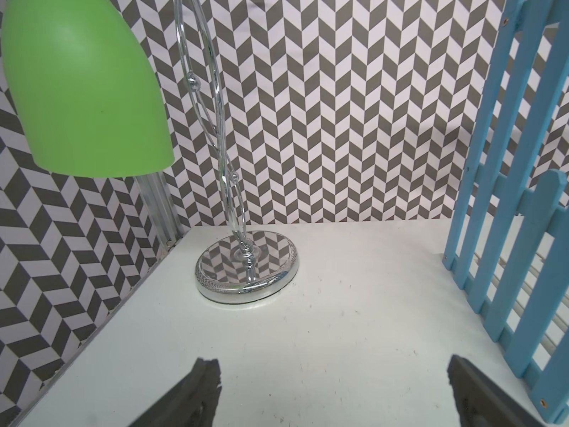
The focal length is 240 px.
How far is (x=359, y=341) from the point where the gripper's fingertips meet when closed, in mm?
182

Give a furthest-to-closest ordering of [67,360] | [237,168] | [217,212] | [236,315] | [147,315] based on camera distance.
[217,212]
[237,168]
[67,360]
[147,315]
[236,315]

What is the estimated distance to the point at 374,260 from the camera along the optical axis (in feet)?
1.168

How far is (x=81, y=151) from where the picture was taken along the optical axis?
0.186 m

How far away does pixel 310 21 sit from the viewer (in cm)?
36.5

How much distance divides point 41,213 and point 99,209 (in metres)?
0.069

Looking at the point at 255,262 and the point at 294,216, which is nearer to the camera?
the point at 255,262

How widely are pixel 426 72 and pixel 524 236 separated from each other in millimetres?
299

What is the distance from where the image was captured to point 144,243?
0.470 meters

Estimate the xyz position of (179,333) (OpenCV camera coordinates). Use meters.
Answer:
(-0.118, 0.131, 0.290)

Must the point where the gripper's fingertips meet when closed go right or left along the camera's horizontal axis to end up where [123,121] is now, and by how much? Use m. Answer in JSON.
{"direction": "left", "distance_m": 0.123}

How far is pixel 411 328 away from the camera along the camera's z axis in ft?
0.805

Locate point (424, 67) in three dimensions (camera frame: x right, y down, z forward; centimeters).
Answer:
(22.6, -21.8, 36.4)

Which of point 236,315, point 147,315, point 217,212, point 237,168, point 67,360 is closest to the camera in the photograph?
point 236,315

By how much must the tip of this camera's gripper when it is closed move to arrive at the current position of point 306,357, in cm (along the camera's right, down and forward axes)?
(0.8, 8.3, 14.7)

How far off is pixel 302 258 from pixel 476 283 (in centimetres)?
23.6

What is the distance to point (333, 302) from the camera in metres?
0.294

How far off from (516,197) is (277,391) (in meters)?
0.274

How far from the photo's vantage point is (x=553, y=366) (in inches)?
5.75

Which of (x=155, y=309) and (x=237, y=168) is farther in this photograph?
(x=237, y=168)

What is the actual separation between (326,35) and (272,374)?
0.427 meters

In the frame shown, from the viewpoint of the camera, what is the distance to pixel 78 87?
17.6 cm

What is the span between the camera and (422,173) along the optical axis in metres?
0.425

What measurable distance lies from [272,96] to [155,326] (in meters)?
0.350

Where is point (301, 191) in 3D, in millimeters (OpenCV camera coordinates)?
(38, -37, 464)

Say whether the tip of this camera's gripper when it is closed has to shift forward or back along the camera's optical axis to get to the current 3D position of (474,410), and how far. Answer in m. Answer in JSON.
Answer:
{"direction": "back", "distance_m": 0.029}

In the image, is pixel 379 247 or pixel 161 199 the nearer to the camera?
pixel 379 247
